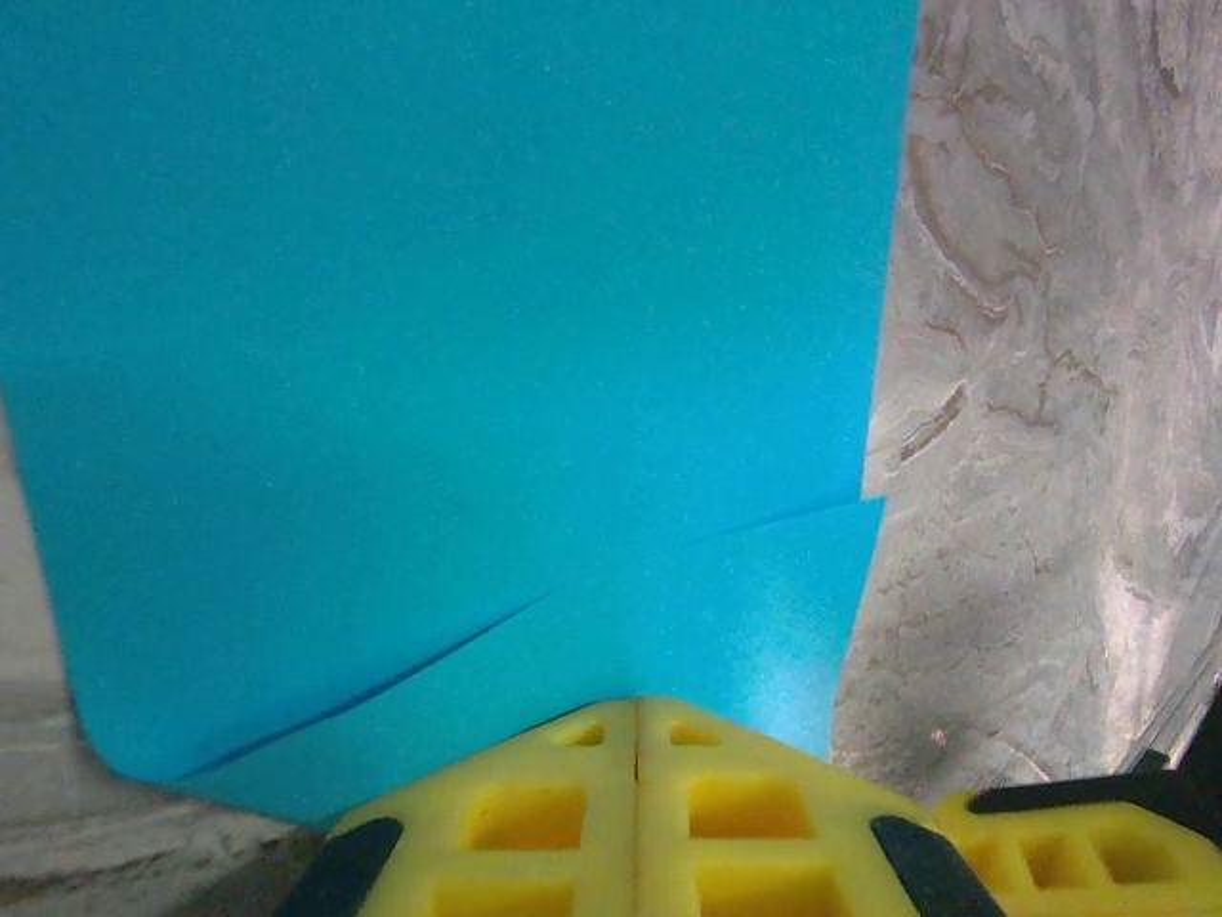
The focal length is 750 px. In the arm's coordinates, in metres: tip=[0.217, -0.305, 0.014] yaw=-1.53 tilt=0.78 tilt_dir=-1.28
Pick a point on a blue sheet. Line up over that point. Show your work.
Blue sheet: at (422, 316)
Where the gripper would land: (622, 735)
Gap right in the image: about -0.024 m
Gap up in the image: about 0.053 m
Image right, in the arm's axes = (cos(yaw), sin(yaw)) = (cos(-1.53), sin(-1.53)) = (0.041, -0.999)
Image up, in the arm's axes = (-sin(yaw), cos(yaw)) = (0.999, 0.041)
Move = gap right * image right + gap up * image up = -0.024 * (0.041, -0.999) + 0.053 * (0.999, 0.041) = (0.052, 0.026) m
Goal = tip + move = (0.217, -0.305) + (0.052, 0.026) = (0.269, -0.279) m
Distance to move = sqrt(0.052^2 + 0.026^2) = 0.058 m
Already lined up (within 0.02 m)? 0.058 >= 0.02, so no
